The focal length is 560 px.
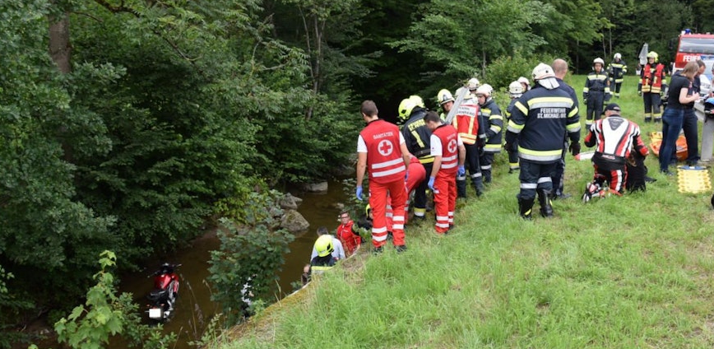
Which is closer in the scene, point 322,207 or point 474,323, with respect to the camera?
point 474,323

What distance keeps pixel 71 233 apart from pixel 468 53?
18.2 metres

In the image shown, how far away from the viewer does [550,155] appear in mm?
6914

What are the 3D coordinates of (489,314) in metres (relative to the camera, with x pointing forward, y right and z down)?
(4.68, 1.10, 1.17)

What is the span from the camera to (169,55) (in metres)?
11.7

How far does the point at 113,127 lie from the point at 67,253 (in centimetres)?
261

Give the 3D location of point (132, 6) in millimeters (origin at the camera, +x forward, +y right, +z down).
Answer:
(11430, -4507, -3356)

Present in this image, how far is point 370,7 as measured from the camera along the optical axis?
2812 centimetres

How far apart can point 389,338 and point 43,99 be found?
633cm

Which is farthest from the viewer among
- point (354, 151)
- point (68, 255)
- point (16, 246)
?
point (354, 151)

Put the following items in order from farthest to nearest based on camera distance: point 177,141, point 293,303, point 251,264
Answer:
1. point 177,141
2. point 251,264
3. point 293,303

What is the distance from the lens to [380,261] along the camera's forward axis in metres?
6.19

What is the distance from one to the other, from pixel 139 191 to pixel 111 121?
4.91 ft

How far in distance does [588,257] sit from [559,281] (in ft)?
2.61

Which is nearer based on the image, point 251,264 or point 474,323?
point 474,323

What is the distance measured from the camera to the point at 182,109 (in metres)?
12.3

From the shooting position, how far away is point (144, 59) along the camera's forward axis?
11.9 metres

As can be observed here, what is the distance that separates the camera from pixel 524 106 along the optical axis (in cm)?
688

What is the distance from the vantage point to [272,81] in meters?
18.1

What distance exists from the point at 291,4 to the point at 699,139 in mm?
14441

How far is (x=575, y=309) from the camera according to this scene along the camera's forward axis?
15.1 ft

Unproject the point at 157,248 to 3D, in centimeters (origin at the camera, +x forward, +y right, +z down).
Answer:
(1288, -451, 167)

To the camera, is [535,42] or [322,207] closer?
[322,207]
